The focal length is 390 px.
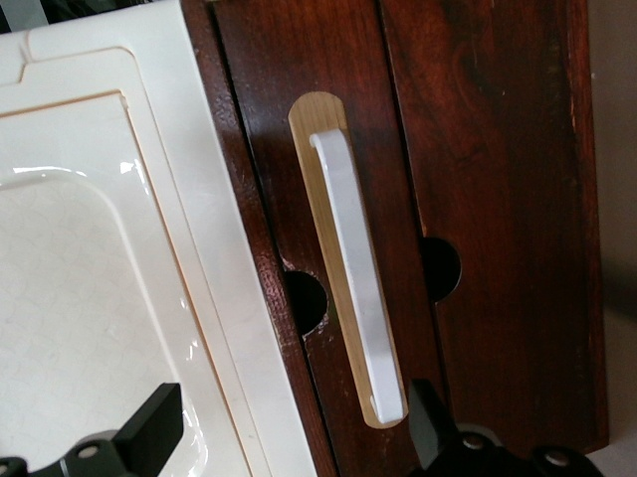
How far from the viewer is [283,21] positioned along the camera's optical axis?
189 mm

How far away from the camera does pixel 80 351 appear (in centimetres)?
21.7

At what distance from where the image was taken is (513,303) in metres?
0.241

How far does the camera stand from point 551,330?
24.9cm

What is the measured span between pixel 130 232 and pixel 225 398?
114 millimetres

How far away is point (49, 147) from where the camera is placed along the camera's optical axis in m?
0.191

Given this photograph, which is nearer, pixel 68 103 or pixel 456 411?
pixel 68 103

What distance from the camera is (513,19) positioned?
0.659ft

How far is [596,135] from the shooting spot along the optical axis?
0.221 meters

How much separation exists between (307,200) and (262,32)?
3.40 inches

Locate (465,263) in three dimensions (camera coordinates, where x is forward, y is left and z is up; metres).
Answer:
(0.231, -0.086, -0.012)

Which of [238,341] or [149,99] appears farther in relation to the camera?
[238,341]

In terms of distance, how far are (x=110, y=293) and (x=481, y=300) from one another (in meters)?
0.217

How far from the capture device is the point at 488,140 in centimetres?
21.5

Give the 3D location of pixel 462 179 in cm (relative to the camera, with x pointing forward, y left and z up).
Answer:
(21.8, -8.0, 3.7)

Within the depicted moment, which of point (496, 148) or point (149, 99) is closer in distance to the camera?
point (149, 99)

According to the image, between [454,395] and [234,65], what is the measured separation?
23.7cm

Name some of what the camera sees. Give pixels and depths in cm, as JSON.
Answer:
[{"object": "handle", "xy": [353, 279], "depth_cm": 19.0}]
